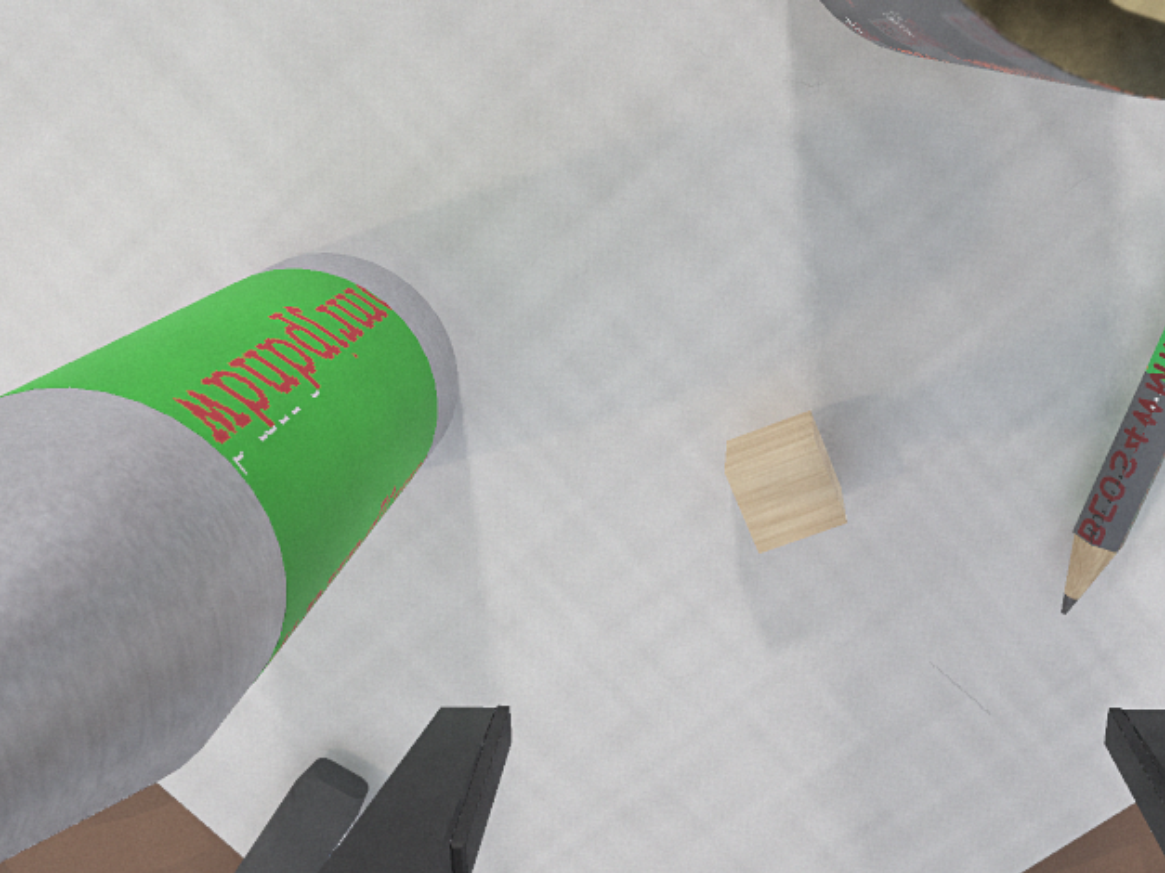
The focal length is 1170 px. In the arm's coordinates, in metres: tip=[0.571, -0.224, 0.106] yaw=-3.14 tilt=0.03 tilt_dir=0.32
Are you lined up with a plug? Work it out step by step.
Plug: at (303, 829)
Where the gripper would land: (793, 513)
Offset right in the image: about -0.099 m
Offset up in the image: about -0.070 m
Image right, in the arm's axes = (cos(yaw), sin(yaw)) = (cos(-3.14), sin(-3.14)) = (-1.000, -0.002)
Image up, in the arm's axes = (-sin(yaw), cos(yaw)) = (0.002, -1.000)
Move = offset right * image right + offset up * image up = -0.099 * (-1.000, -0.002) + (-0.070) * (0.002, -1.000) = (0.099, 0.070) m
Goal = tip + move = (0.571, -0.224) + (0.099, 0.070) = (0.670, -0.154) m
Length of the move = sqrt(0.099^2 + 0.070^2) = 0.121 m
Lined up (within 0.02 m)? 0.121 >= 0.02, so no
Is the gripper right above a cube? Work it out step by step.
Cube: at (785, 482)
Where the gripper would land: (793, 513)
Offset right in the image: about -0.002 m
Offset up in the image: about 0.013 m
Image right, in the arm's axes = (cos(yaw), sin(yaw)) = (cos(-3.14), sin(-3.14)) = (-1.000, -0.002)
Image up, in the arm's axes = (-sin(yaw), cos(yaw)) = (0.002, -1.000)
Move = offset right * image right + offset up * image up = -0.002 * (-1.000, -0.002) + 0.013 * (0.002, -1.000) = (0.002, -0.013) m
Goal = tip + move = (0.571, -0.224) + (0.002, -0.013) = (0.573, -0.237) m
Length of the move = sqrt(0.002^2 + (-0.013)^2) = 0.013 m
Lined up (within 0.02 m)? 0.013 < 0.02, so yes
